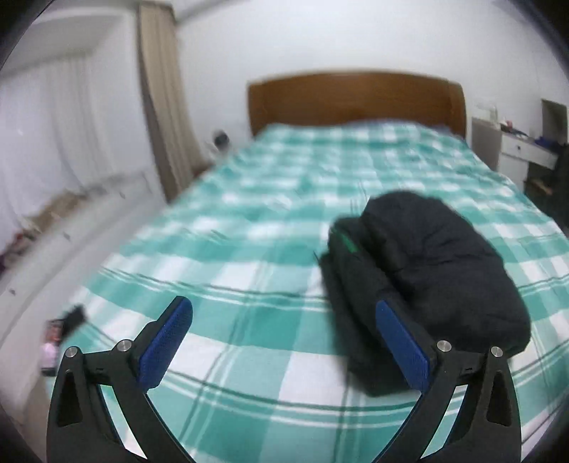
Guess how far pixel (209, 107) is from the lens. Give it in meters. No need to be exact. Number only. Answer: 1.70
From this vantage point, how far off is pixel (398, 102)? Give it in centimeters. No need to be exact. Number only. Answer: 124
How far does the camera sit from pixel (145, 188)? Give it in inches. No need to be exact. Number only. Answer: 62
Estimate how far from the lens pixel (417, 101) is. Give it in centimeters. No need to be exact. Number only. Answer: 119
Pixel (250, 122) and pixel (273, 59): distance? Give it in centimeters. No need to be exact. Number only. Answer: 60
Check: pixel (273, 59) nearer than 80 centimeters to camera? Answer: No
